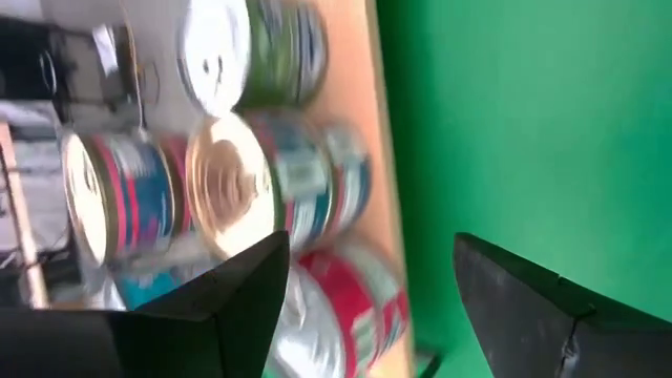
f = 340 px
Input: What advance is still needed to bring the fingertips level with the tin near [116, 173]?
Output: Close to 97 millimetres.
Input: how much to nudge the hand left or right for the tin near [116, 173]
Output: Roughly 144 millimetres to the left for the tin near [116, 173].
